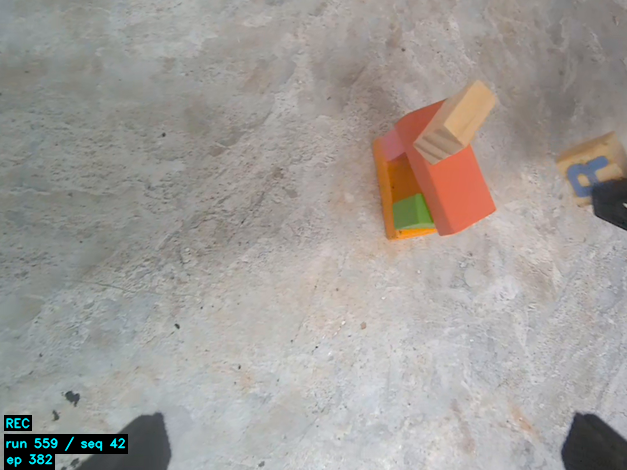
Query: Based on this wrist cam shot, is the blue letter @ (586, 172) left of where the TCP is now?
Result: no
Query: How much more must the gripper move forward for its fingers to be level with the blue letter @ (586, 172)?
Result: 15.0 cm
